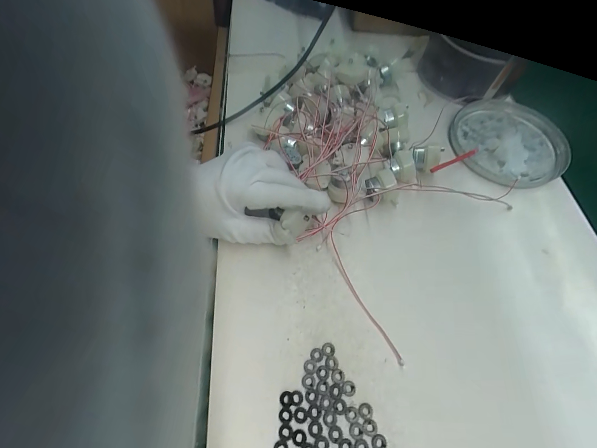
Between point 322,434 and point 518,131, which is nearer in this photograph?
point 322,434

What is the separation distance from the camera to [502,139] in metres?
0.35

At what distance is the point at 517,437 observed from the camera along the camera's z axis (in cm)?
21.9

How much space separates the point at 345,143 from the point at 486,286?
19.7 cm

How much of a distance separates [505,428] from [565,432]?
44mm

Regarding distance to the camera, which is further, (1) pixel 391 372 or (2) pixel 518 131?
(2) pixel 518 131

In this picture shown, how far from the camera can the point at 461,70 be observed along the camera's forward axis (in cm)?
36.0

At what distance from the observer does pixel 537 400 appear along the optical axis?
0.23 meters

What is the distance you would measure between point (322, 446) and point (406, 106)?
1.115 feet

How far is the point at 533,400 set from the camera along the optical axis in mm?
232

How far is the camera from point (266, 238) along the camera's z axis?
0.878 feet

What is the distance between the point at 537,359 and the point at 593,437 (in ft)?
0.19

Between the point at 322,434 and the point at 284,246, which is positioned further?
the point at 284,246

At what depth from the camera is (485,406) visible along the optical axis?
0.23 meters

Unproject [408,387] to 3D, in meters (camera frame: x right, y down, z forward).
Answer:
(0.087, 0.129, 0.231)

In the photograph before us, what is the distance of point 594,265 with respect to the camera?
285mm

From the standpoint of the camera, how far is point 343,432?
8.35 inches

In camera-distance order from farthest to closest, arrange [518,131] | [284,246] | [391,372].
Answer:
[518,131], [284,246], [391,372]

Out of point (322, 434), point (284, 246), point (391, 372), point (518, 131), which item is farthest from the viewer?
point (518, 131)

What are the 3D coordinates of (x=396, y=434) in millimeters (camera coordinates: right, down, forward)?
(71, 153, 214)

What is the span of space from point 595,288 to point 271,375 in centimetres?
30.7

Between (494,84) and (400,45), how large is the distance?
0.17m

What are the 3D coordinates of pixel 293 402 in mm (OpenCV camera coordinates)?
(-4, 133, 218)
